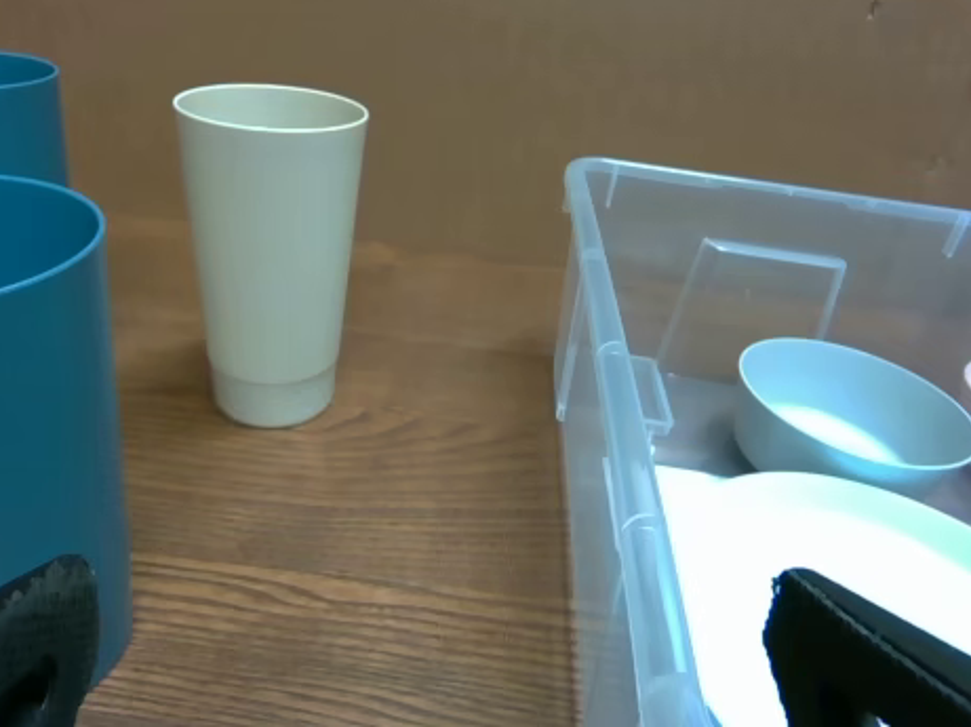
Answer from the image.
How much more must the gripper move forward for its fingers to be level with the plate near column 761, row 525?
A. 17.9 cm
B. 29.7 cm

A

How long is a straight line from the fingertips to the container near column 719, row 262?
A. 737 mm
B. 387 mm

B

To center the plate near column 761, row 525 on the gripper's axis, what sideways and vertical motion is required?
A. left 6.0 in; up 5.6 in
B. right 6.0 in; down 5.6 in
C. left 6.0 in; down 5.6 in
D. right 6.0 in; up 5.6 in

B

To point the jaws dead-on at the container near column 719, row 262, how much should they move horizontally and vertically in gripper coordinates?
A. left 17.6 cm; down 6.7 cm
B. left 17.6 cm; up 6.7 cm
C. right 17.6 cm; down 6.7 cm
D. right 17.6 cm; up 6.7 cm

C

